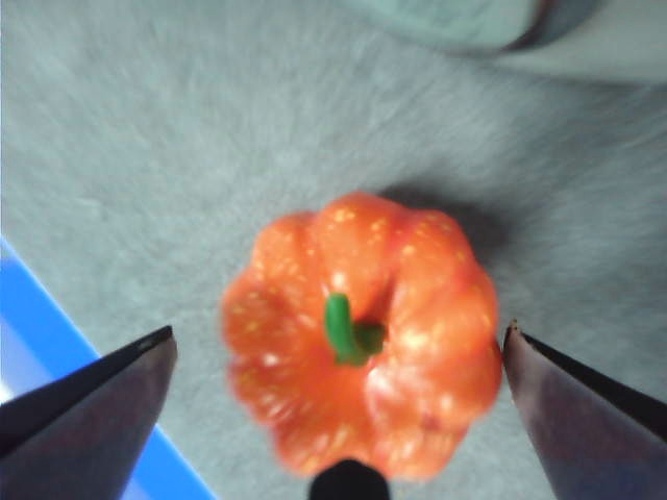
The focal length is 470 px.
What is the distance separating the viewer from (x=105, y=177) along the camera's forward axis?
0.606ft

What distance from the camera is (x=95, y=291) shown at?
19.1 cm

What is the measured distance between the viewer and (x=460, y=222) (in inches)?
6.38

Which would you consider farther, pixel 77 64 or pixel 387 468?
pixel 77 64

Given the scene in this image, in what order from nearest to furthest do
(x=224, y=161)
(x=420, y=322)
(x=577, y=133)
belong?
(x=420, y=322)
(x=577, y=133)
(x=224, y=161)

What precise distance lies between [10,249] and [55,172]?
40 mm

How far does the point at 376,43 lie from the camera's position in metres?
0.162

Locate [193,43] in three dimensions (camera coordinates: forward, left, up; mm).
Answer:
(173, 54, 75)

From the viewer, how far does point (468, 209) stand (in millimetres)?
161

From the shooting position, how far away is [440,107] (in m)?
0.160

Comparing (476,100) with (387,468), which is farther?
(476,100)

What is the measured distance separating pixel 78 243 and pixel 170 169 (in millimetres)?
50

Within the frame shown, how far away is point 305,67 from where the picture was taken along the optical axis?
167 millimetres

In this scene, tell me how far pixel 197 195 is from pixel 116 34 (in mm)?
68

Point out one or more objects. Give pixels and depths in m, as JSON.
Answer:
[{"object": "green stem", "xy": [346, 330], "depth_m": 0.108}]

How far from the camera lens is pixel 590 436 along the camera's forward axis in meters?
0.096

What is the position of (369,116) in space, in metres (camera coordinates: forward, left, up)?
(0.164, -0.010, 0.046)

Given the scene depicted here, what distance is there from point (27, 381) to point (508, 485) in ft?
0.662
